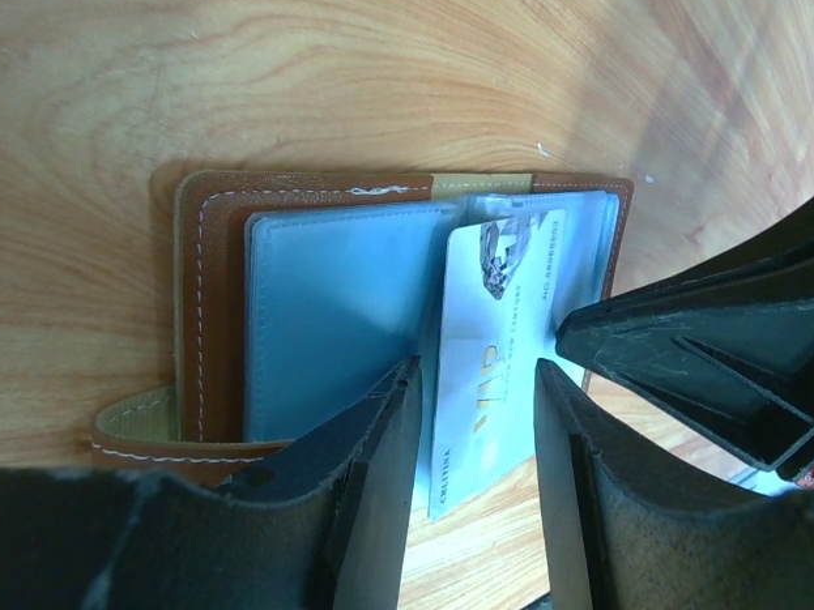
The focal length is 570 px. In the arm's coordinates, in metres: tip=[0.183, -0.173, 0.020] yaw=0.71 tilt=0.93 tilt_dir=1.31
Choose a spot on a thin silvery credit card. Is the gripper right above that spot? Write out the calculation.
Thin silvery credit card: at (503, 251)
Spot straight below the gripper: (465, 363)
Error right in the image ≈ 0.016 m
Error up in the image ≈ 0.027 m
Image right, in the arm's axes = (cos(yaw), sin(yaw)) = (cos(0.71), sin(0.71)) = (0.758, 0.652)
Image up, in the arm's axes = (-sin(yaw), cos(yaw)) = (-0.652, 0.758)
Move = error right * image right + error up * image up = 0.016 * (0.758, 0.652) + 0.027 * (-0.652, 0.758) = (-0.005, 0.031) m
Goal = tip + move = (0.183, -0.173) + (-0.005, 0.031) = (0.178, -0.142) m
Length of the move = sqrt((-0.005)^2 + 0.031^2) = 0.031 m
Lined up (within 0.02 m)? 0.031 >= 0.02, so no
